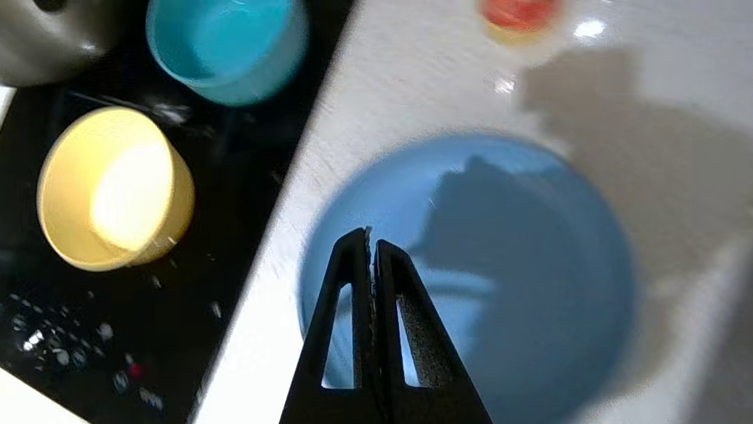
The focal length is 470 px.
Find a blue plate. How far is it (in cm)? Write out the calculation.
Pixel: (509, 291)
Opposite edges: (343, 188), (623, 354)
Size in pixels = sqrt((623 - 343)^2 + (354 - 188)^2) = 326 px
Actual size: about 19.4 cm
Distance from the camera = focal length * actual size / size in pixels = 470 * 19.4 / 326 = 28.0 cm
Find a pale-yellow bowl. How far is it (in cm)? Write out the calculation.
Pixel: (113, 189)
Opposite edges: (64, 131), (158, 257)
Size in pixels = sqrt((158 - 64)^2 + (257 - 131)^2) = 157 px
Actual size: about 12.1 cm
Distance from the camera = focal length * actual size / size in pixels = 470 * 12.1 / 157 = 36.2 cm
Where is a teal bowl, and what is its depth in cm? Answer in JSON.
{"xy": [230, 44], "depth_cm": 37.4}
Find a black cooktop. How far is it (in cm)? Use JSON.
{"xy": [95, 342], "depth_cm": 38.0}
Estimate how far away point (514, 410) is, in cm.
28.5
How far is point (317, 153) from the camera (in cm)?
34.6
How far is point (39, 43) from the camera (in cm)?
35.4
